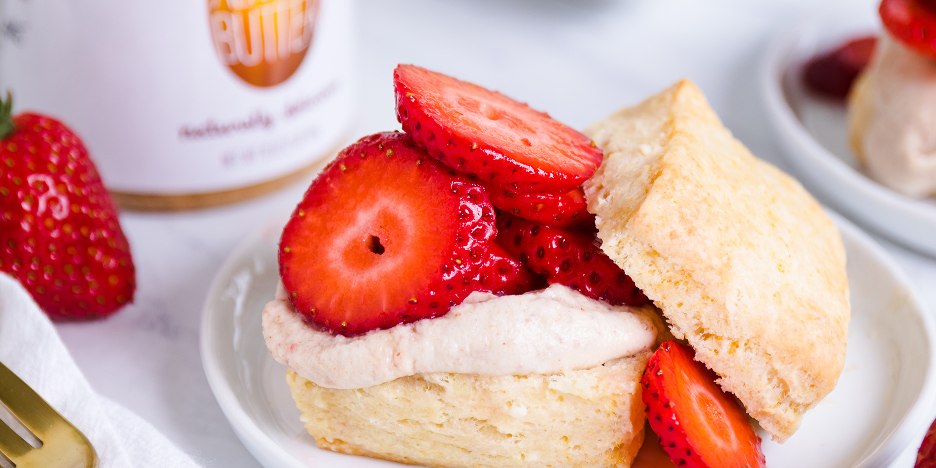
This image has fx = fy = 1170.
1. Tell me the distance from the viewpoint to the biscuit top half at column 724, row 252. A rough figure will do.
8 in
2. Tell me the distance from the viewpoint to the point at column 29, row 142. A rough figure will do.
9 in
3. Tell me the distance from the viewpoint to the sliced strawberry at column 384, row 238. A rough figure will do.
8 in
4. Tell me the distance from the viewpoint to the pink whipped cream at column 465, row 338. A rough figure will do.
8 in
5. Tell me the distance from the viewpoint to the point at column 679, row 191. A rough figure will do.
8 in
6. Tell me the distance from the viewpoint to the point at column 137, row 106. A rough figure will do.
10 in
